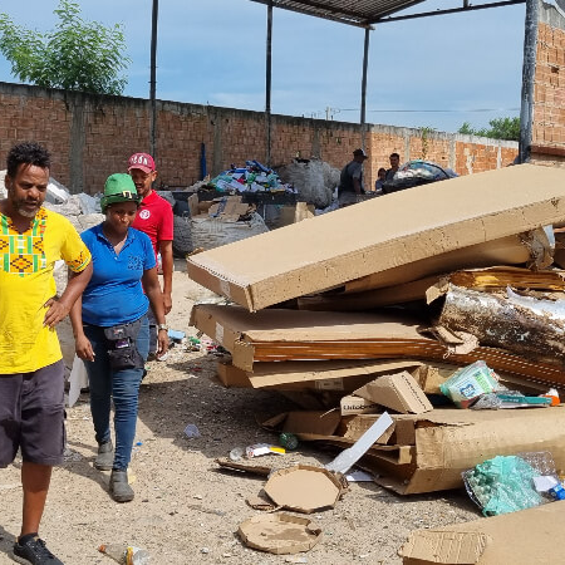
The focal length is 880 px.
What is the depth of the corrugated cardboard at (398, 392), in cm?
402.3
